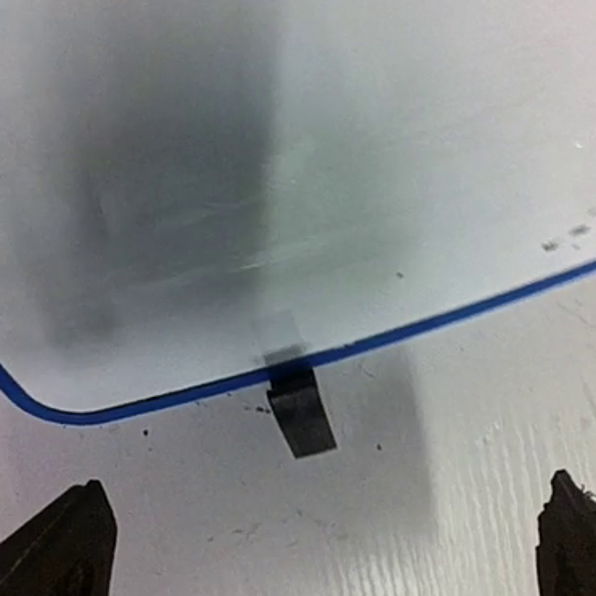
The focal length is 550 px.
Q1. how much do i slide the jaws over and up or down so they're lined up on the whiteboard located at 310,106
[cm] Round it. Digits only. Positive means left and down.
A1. [+0, -7]

